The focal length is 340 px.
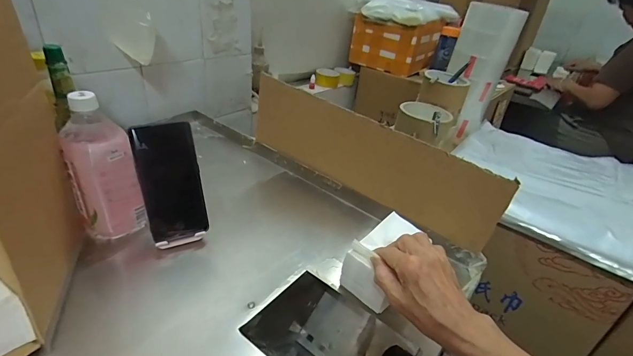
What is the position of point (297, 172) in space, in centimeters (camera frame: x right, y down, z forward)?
(-3.7, -1.1, 67.9)

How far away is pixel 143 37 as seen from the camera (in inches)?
24.02

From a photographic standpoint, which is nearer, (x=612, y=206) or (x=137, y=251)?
(x=137, y=251)

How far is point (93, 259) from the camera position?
46.8 cm

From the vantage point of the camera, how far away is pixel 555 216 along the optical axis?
1.747ft

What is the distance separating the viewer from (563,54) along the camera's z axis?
6.685 feet

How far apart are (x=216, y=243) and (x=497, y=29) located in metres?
0.662

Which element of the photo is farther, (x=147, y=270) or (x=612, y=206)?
(x=612, y=206)

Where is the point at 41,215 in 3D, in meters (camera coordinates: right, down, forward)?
(-0.291, 0.040, 0.361)

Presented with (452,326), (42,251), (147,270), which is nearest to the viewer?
(452,326)

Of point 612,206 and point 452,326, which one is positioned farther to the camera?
point 612,206

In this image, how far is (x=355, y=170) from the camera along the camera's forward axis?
623 millimetres

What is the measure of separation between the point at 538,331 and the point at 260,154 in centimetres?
61.6

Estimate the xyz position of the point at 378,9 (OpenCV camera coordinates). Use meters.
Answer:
(0.213, -0.577, 1.169)

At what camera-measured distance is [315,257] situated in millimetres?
500

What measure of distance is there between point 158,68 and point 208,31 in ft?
0.488

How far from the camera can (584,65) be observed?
1.586 meters

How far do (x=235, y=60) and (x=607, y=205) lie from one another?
83.5 centimetres

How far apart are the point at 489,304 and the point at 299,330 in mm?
357

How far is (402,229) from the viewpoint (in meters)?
0.453

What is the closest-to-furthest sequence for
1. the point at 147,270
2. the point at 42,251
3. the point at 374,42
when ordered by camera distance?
the point at 42,251 → the point at 147,270 → the point at 374,42

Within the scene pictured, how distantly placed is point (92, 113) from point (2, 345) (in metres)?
0.266

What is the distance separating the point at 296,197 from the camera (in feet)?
2.098
